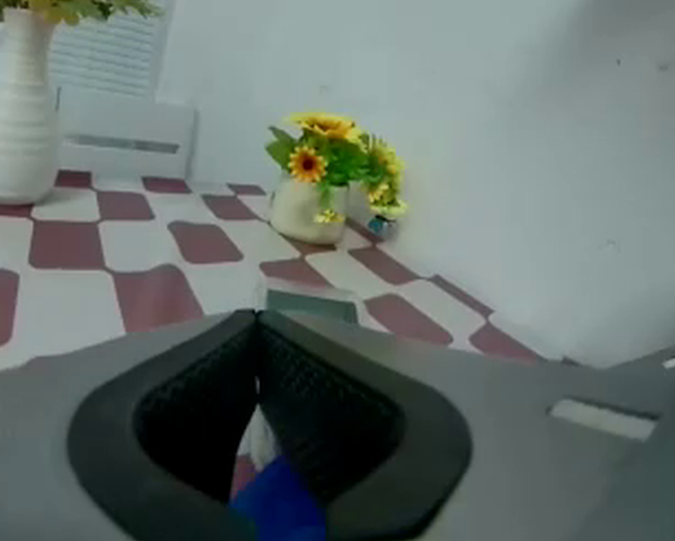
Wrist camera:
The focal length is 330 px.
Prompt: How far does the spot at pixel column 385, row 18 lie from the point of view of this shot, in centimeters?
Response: 44.7

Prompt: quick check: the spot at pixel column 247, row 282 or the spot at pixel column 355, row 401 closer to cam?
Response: spot at pixel column 355, row 401

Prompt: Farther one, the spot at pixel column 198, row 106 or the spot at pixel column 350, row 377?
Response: spot at pixel column 198, row 106

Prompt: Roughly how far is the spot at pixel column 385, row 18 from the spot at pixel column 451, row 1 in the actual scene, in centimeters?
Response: 12.3

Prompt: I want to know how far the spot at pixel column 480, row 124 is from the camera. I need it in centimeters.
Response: 39.0

